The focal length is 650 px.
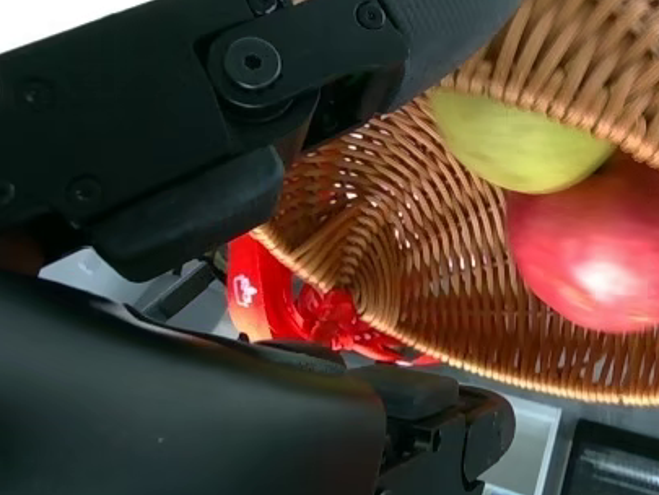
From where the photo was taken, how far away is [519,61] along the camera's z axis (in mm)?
129

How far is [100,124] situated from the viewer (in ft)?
0.231

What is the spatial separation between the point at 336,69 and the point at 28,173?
3.7 centimetres

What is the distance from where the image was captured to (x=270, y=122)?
0.261 ft

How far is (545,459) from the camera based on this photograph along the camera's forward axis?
2.972 metres

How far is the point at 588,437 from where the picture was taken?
9.959 ft

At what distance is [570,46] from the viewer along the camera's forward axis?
12.8 cm

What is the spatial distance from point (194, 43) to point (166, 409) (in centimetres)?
4.1

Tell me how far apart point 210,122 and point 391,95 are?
2.8 cm

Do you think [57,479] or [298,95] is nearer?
[57,479]

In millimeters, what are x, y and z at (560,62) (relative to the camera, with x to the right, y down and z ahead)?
(49, -39, 129)

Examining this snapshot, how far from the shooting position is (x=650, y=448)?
2907 mm

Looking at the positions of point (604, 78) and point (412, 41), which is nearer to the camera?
point (412, 41)

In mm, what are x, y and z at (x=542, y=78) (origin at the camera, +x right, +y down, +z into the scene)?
(44, -35, 128)

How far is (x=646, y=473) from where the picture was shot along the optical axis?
9.428 feet

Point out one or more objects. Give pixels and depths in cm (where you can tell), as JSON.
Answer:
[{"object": "green fruit", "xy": [518, 144]}, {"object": "apple", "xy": [606, 259]}, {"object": "basket", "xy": [650, 38], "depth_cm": 12.7}]

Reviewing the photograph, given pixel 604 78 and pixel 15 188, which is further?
pixel 604 78

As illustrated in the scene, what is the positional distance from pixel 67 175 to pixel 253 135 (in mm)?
21
